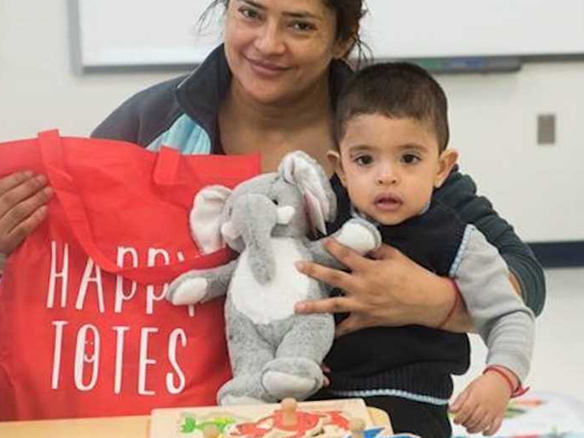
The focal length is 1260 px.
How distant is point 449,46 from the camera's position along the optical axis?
4567 millimetres

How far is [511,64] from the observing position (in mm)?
4576

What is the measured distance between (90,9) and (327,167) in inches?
123

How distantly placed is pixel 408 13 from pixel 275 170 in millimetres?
3101

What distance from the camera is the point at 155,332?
1336 millimetres

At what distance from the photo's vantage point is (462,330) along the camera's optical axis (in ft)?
4.50

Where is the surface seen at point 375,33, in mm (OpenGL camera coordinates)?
(299, 668, -4517)

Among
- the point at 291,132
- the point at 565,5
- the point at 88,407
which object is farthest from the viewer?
the point at 565,5

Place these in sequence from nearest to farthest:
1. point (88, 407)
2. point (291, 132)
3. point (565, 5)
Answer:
1. point (88, 407)
2. point (291, 132)
3. point (565, 5)

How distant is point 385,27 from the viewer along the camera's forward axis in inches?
179

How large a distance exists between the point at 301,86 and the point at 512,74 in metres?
3.22

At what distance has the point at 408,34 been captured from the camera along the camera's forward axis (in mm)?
4551

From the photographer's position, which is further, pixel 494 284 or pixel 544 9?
pixel 544 9

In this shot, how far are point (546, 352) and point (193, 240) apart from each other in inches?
105

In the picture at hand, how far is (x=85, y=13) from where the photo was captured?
4512 mm

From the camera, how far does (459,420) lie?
1.26m

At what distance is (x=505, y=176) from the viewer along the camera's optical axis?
186 inches

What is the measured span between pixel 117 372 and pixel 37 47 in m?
3.41

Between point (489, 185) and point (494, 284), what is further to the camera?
point (489, 185)

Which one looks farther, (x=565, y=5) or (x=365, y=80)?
(x=565, y=5)

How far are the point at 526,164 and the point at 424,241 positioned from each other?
3.45 meters

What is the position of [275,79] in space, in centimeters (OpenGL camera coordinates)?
(-2, 17, -150)

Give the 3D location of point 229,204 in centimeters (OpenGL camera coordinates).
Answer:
(-7, 2, -134)
